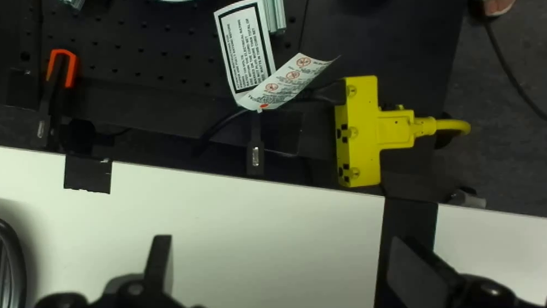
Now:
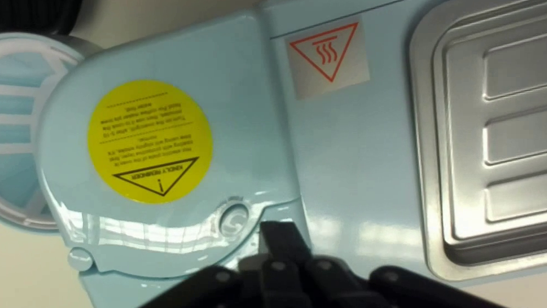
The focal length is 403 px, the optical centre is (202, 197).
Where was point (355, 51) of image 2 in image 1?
out of view
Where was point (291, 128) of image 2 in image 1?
out of view
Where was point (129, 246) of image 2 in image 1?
out of view
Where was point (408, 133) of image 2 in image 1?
out of view
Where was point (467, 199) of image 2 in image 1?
out of view
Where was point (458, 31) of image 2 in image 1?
out of view
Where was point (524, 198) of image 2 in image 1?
out of view
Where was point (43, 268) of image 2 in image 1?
out of view
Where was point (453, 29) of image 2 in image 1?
out of view
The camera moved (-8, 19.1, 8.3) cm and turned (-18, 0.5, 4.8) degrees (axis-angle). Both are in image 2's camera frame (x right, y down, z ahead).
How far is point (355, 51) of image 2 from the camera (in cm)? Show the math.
Match in image 1: out of view, so can't triangulate
Depth ≈ 18.7 cm
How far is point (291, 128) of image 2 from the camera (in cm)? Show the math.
Match in image 1: out of view, so can't triangulate
Depth ≈ 20.2 cm
